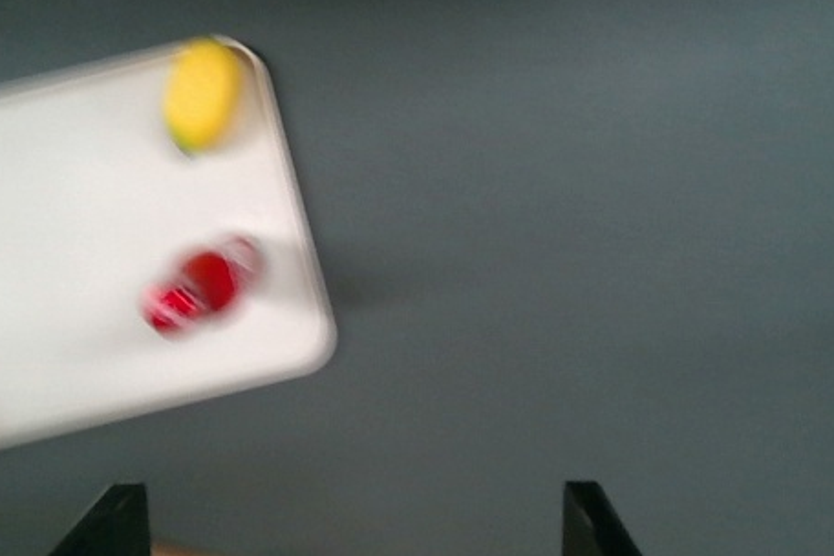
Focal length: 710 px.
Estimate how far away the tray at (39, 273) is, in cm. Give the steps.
True size ≈ 28.1 cm
Opposite edges: (32, 82), (113, 420)
Size in pixels = sqrt((113 - 32)^2 + (420 - 82)^2) = 348 px
Depth = focal length * true size / size in pixels = 710 * 28.1 / 348 = 57.3 cm
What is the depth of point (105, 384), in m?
0.583
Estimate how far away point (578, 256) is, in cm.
58.8
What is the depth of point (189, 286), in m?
0.499
